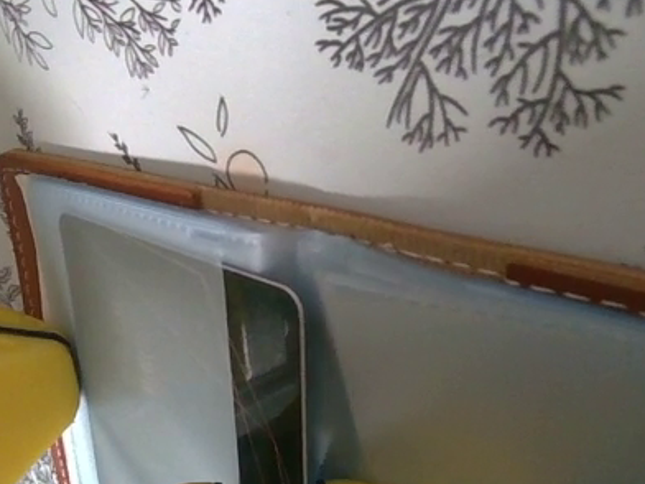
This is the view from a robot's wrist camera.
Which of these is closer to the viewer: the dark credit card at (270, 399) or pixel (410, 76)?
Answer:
pixel (410, 76)
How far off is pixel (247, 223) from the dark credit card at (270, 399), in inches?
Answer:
1.0
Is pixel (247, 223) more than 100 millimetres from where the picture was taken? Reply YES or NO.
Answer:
NO.
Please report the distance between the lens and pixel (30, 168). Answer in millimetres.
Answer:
116
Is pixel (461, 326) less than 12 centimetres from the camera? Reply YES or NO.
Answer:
YES.
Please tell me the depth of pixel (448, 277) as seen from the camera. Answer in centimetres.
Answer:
7.1
